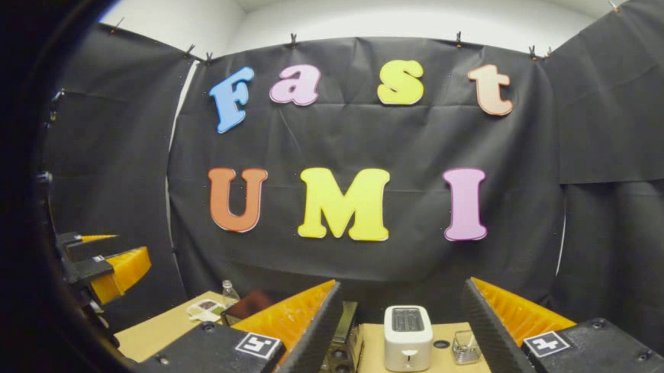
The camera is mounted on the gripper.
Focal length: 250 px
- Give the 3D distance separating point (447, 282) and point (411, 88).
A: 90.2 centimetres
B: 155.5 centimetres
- A: 90.2 centimetres
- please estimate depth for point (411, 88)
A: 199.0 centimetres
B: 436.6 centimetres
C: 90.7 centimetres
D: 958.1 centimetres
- C: 90.7 centimetres
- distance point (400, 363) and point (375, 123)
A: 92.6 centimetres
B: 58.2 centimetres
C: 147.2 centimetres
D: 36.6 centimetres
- A: 92.6 centimetres
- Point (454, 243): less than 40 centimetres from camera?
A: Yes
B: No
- B: No
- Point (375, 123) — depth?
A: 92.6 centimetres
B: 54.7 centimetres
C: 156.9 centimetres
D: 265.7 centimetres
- A: 92.6 centimetres
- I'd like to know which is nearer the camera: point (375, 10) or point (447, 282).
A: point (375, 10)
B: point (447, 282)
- B: point (447, 282)
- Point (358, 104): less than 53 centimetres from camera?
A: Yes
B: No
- B: No
